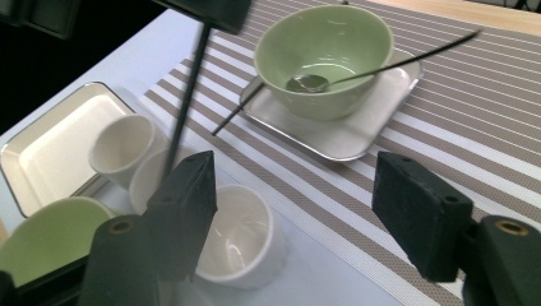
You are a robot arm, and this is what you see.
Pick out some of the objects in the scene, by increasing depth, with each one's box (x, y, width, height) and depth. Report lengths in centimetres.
1. green bowl: [0, 196, 116, 91], 20.8 cm
2. white cup: [129, 147, 67, 67], 22.3 cm
3. white cup: [196, 185, 91, 104], 23.0 cm
4. striped placemat: [140, 0, 401, 305], 25.1 cm
5. white cup: [89, 113, 79, 77], 26.3 cm
6. white rectangular tray: [240, 50, 182, 112], 26.4 cm
7. metal spoon: [286, 29, 195, 64], 28.3 cm
8. green bowl: [254, 5, 140, 115], 29.2 cm
9. white rectangular tray: [0, 83, 133, 134], 33.7 cm

